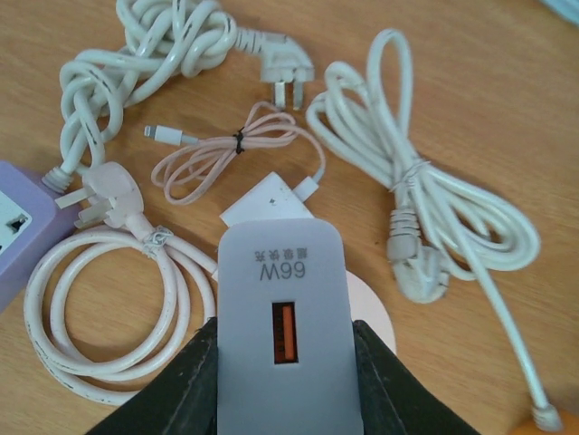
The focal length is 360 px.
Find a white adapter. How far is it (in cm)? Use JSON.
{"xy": [288, 375], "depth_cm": 7.1}
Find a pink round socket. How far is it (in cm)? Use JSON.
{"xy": [366, 308], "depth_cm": 20.0}
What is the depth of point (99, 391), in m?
0.204
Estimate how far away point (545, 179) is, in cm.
25.1
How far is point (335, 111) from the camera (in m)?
0.225
